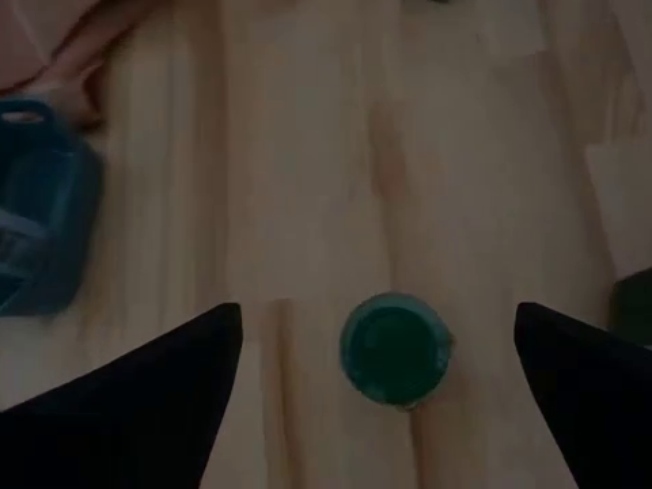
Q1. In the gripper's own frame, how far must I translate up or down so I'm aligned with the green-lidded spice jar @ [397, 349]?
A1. down 4.6 centimeters

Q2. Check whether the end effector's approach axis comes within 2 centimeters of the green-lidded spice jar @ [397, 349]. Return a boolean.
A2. false

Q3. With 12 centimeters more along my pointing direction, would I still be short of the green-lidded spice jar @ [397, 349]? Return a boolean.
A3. false

